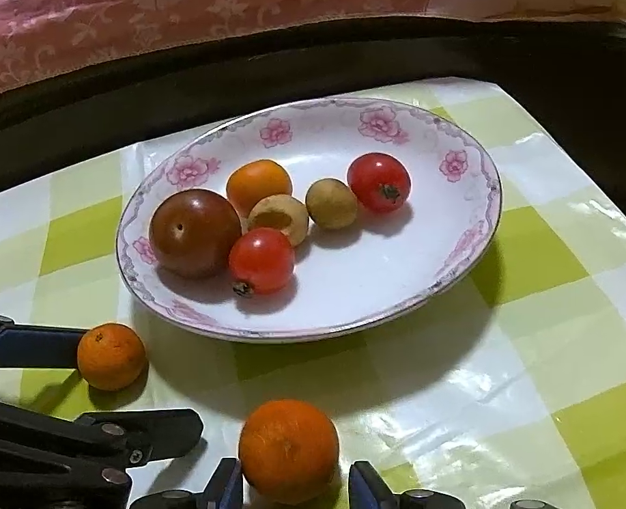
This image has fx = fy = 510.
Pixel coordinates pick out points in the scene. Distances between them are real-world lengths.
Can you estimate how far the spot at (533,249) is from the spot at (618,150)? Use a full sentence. The Euclidean distance from the spot at (618,150) to the spot at (533,249) measures 27.3 cm.
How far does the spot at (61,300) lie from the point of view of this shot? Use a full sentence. The spot at (61,300) is at a depth of 25.3 cm.
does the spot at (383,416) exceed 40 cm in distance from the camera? nope
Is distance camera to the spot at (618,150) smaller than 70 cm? yep
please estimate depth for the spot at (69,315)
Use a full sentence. The camera is separated from the spot at (69,315) by 24.4 cm.
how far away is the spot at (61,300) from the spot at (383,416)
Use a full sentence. Measured in 3D, the distance from the spot at (383,416) to the spot at (61,300) is 18.5 cm.
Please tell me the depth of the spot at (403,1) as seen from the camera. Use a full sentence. The spot at (403,1) sits 32.6 cm from the camera.
